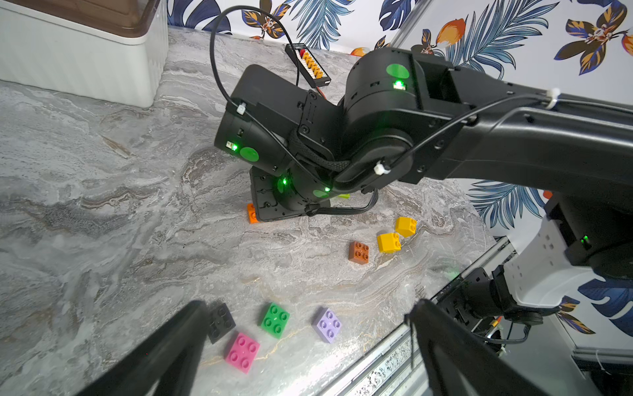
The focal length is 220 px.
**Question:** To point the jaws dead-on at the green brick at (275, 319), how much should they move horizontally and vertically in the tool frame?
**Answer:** 5.0 cm to the left, 20.6 cm down.

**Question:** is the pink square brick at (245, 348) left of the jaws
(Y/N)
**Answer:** Y.

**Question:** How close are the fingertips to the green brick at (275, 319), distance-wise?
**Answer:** 25.2 cm.

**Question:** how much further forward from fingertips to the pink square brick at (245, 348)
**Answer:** 10.3 cm.

